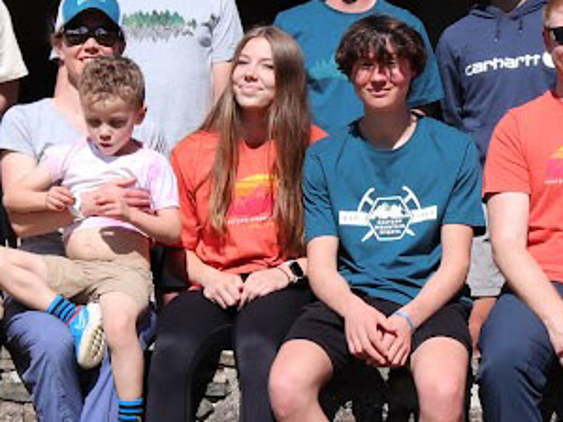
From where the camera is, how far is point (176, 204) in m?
4.80

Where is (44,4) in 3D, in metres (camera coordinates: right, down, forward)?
(-1.58, -1.39, 10.60)

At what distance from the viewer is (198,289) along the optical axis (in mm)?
4738

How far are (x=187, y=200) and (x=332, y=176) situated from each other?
20.0 inches

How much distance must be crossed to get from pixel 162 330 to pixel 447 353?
0.85 m

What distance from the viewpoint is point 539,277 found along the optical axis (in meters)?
4.36

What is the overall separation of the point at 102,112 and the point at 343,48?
792 mm

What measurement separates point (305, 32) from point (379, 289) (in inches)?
55.8

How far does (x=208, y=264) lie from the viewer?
15.8ft

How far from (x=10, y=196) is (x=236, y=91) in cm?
76

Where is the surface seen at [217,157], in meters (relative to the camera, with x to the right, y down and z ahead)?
(-0.19, -0.17, 4.82)

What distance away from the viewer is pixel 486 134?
5417 millimetres

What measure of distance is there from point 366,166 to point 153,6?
1475 millimetres

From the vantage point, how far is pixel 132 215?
15.4 feet

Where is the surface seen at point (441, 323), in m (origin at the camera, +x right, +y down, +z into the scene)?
(0.46, 0.32, 4.40)

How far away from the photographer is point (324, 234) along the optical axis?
4559 mm

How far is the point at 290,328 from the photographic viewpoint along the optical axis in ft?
14.8

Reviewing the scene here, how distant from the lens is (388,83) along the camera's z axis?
15.0 ft
